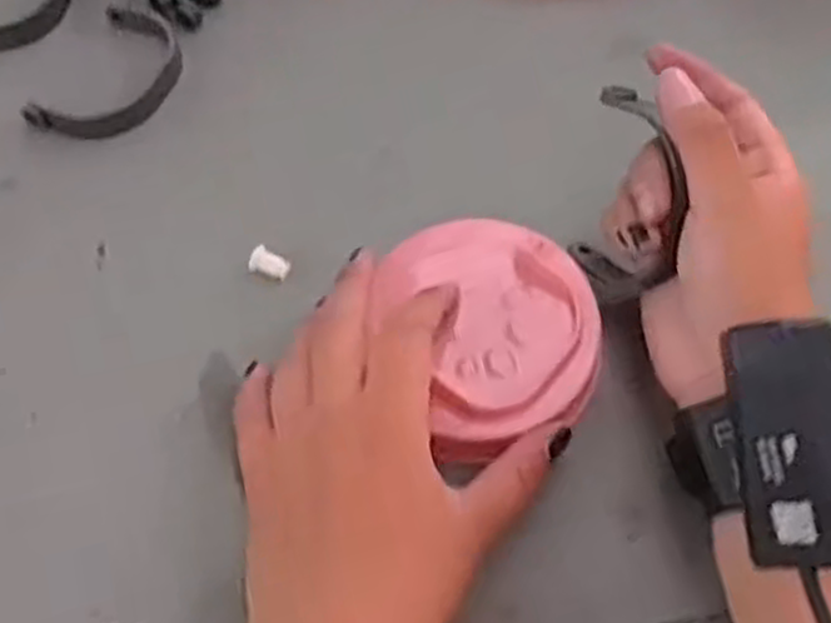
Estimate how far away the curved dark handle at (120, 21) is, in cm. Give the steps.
Opposite edges: (165, 20), (66, 137)
Real span: about 7.2 cm
Span in pixels = sqrt((165 - 66)^2 + (137 - 20)^2) = 153 px
Focal length: about 960 px
Depth = focal length * real span / span in pixels = 960 * 7.2 / 153 = 45.2 cm
